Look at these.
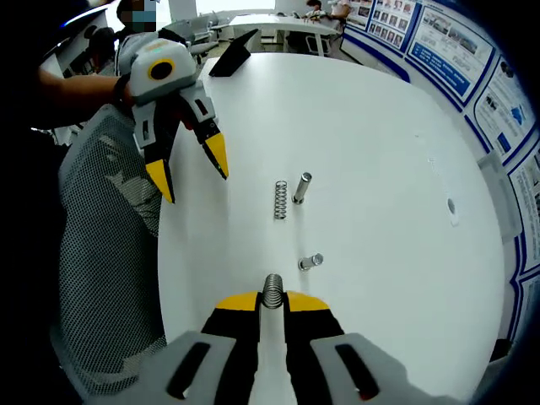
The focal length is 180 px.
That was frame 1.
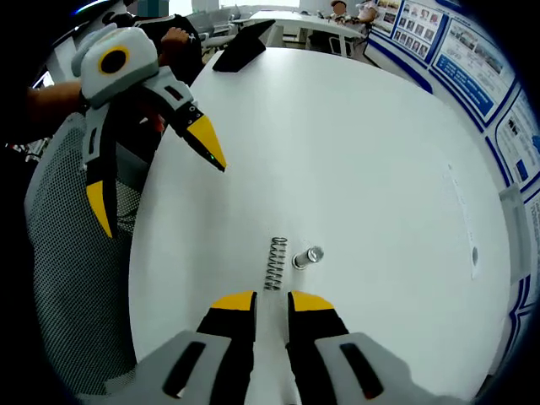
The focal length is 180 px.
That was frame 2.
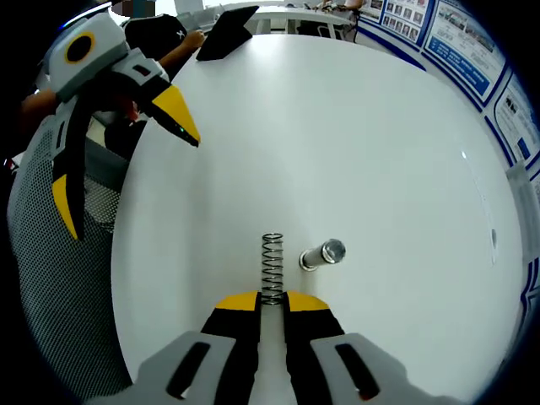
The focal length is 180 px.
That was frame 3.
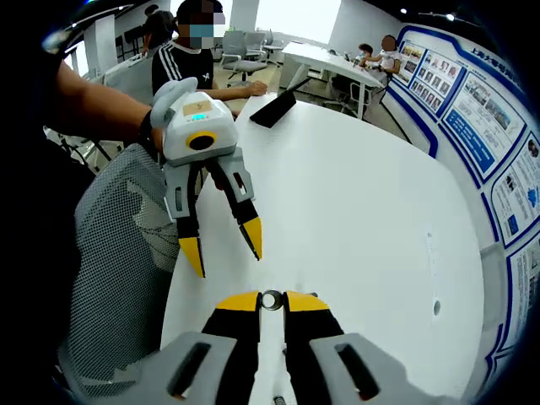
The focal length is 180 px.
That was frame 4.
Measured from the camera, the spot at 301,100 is 213.3 centimetres away.
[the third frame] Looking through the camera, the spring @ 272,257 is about 12.8 centimetres away.
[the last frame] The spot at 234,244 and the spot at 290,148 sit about 27.0 centimetres from each other.
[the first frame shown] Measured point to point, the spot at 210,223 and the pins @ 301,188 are 12.7 centimetres apart.
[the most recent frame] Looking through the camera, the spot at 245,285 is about 25.1 centimetres away.
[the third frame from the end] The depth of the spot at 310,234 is 18.1 centimetres.
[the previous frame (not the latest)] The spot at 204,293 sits 12.0 centimetres from the camera.
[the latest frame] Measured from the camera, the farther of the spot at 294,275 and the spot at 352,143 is the spot at 352,143.
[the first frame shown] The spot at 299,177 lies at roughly 26.2 centimetres from the camera.
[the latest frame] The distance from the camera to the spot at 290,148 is 42.1 centimetres.
